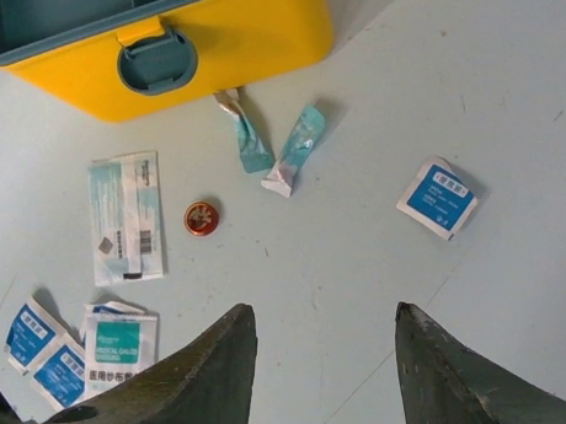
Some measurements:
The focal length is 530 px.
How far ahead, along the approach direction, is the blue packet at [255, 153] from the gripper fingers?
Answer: Approximately 23.4 centimetres.
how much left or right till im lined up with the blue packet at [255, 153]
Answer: About 5.4 centimetres left.
